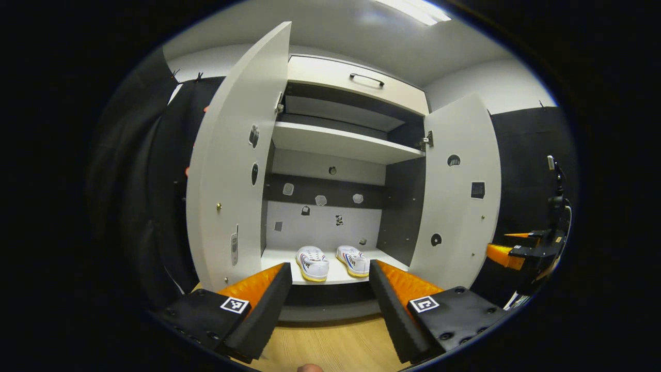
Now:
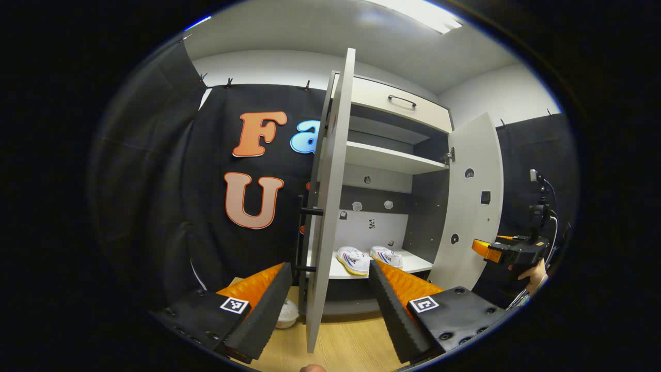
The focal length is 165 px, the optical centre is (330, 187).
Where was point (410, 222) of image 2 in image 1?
[384, 218]
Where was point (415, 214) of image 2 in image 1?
[390, 209]
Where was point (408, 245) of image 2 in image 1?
[382, 244]
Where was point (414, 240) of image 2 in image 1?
[388, 238]
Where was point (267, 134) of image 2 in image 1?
hidden
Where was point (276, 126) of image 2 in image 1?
hidden
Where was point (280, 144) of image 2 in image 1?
hidden
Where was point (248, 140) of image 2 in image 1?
hidden
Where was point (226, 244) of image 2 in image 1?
hidden
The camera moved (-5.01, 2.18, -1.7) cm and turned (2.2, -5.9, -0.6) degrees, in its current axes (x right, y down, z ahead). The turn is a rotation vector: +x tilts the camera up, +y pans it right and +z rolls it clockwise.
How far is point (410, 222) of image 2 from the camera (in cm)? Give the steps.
Match in image 1: (384, 218)
Lens distortion: too large to triangulate
Estimated depth: about 83.6 cm
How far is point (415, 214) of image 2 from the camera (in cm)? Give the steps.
Match in image 1: (390, 209)
Lens distortion: too large to triangulate
Estimated depth: about 80.4 cm
